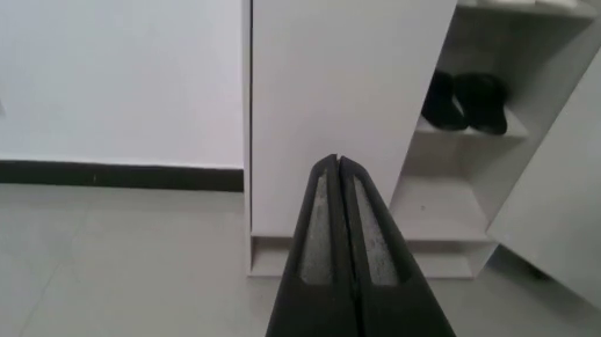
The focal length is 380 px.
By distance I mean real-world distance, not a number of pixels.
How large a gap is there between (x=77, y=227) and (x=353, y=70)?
73.0 cm

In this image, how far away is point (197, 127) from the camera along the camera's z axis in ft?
2.874

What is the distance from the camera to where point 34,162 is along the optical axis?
90.7 centimetres

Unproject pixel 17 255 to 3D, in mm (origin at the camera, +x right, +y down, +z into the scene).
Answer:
(-598, 184, 798)

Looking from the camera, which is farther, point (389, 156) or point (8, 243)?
point (8, 243)

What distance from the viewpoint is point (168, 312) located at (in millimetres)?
726

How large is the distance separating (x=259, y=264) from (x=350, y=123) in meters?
0.402

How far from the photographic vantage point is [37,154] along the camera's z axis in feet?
2.961

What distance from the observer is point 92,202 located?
3.014ft

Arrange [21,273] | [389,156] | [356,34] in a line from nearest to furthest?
[356,34]
[389,156]
[21,273]

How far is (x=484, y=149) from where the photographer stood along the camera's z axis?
82.7 cm

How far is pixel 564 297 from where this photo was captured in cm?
83.9

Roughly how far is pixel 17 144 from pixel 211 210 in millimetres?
466

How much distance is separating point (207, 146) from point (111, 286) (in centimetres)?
36.4

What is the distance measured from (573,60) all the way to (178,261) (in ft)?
2.676

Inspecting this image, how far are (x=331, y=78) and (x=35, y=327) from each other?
69.3 cm

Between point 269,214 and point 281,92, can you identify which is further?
point 269,214

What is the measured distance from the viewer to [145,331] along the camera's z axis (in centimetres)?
69.4

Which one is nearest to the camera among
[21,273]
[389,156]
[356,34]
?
[356,34]

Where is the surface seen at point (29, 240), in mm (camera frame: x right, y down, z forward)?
(-593, 158, 828)

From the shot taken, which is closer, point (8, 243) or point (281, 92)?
point (281, 92)

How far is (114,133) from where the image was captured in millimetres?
879

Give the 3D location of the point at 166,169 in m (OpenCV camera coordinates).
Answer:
(-0.329, 0.003, 0.935)
